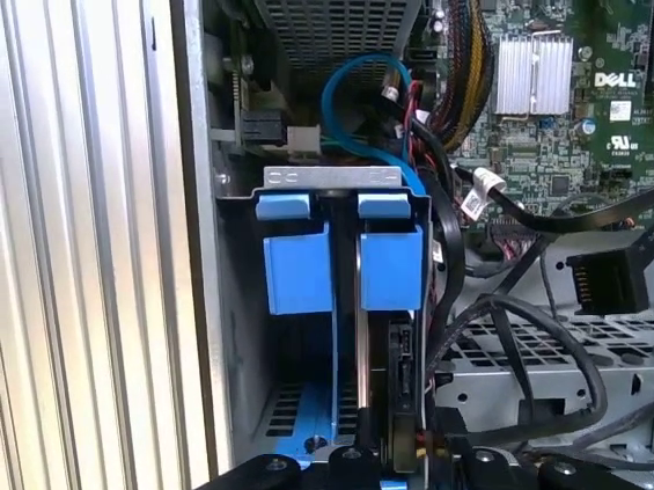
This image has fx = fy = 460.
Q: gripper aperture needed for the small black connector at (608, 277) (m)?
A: Around 0.014 metres, I'd say.
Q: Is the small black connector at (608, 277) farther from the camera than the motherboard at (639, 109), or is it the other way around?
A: That's the motherboard.
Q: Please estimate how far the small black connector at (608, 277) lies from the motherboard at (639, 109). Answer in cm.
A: Around 24.0 centimetres, point to point.
